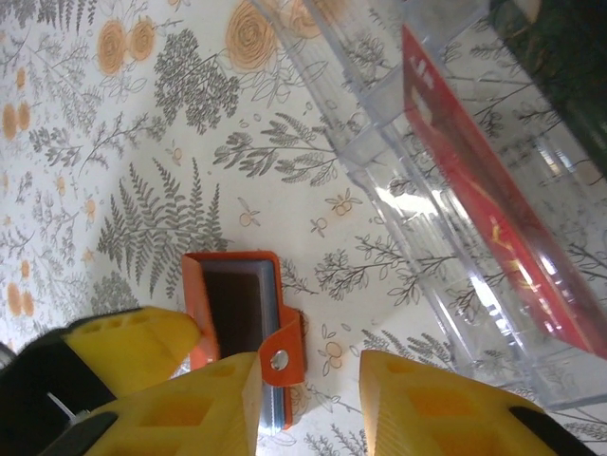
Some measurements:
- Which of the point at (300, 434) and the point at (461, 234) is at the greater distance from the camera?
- When the point at (300, 434) and the point at (461, 234) are compared by camera distance, the farther is the point at (300, 434).
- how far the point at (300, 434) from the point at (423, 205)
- The distance separating the point at (300, 434) and the point at (423, 205) is roughly 143 millimeters.
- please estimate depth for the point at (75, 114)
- Looking through the camera, the point at (75, 114) is about 322 millimeters away.
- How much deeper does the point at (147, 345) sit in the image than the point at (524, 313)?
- The extra depth of the point at (147, 345) over the point at (524, 313) is 47 millimeters.
